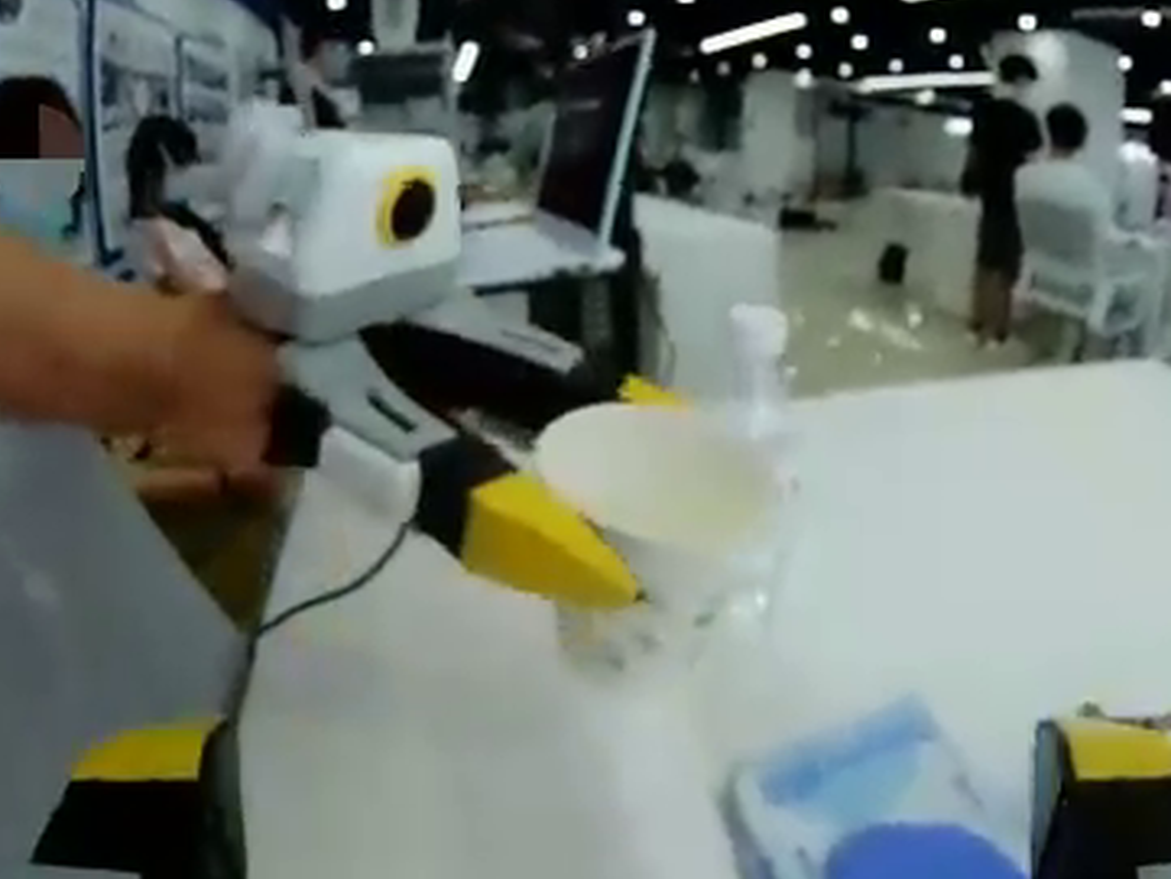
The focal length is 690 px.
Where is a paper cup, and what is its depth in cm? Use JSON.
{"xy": [676, 494], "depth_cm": 20.5}
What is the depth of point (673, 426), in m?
0.230
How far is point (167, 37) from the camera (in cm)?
237.0
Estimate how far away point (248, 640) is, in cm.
35.6
